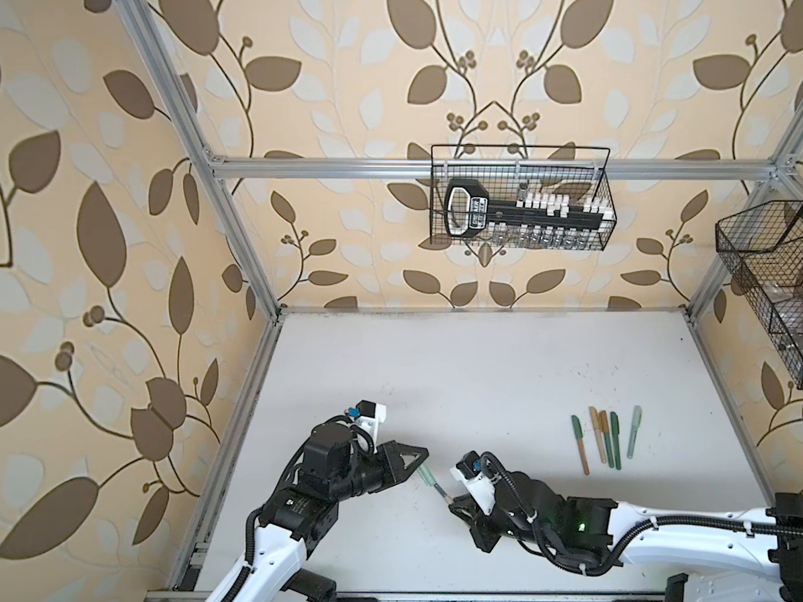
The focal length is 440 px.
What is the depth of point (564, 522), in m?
0.604
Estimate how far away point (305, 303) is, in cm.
127.9
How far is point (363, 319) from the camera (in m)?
1.239
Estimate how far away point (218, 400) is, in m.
1.022
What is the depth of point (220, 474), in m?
0.998
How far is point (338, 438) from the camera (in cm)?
61.3
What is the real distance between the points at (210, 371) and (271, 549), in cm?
60.6
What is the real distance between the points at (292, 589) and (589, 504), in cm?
45.0
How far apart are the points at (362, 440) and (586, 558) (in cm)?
36.1
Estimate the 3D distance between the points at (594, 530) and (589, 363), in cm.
59.8
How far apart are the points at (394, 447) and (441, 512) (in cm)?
15.3
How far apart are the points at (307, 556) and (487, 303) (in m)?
0.851
